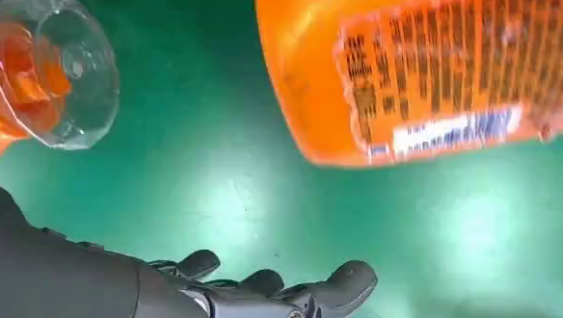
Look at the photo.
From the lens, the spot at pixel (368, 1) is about 9.4 cm away.
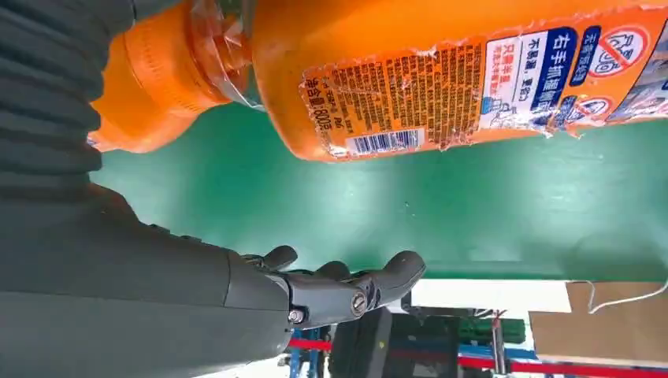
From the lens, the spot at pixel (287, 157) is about 26.6 cm away.
